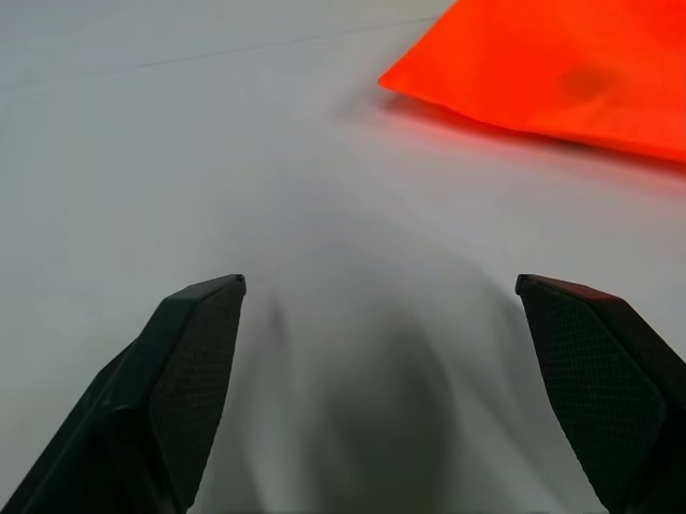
What's the camera depth reading for pixel x=580, y=296? Round it. Spell it out.
Answer: eight centimetres
Not the pixel distance, the real one: how far is pixel x=462, y=451 from pixel x=605, y=399? Round it. Spell it out.
Answer: four centimetres
What is the depth value of pixel x=332, y=119? Round it. Spell it out.
Answer: nineteen centimetres
